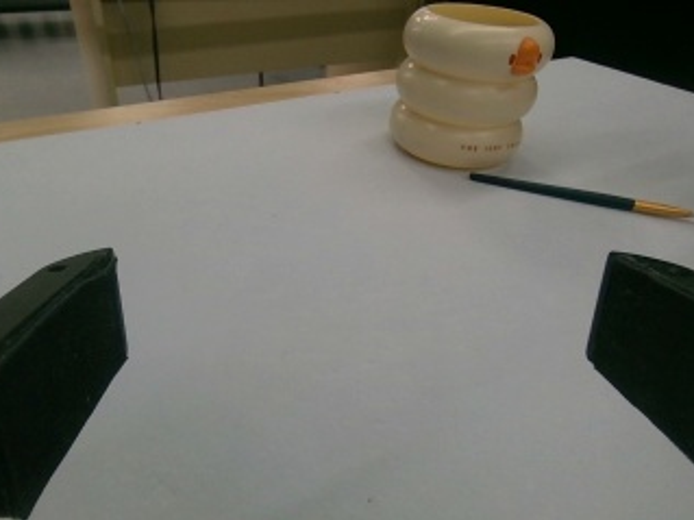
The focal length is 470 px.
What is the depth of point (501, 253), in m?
0.275
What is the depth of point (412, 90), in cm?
34.2
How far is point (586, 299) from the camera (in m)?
0.248
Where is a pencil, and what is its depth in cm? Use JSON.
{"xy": [603, 201], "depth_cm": 32.4}
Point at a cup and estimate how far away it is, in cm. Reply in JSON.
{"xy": [477, 46], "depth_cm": 30.1}
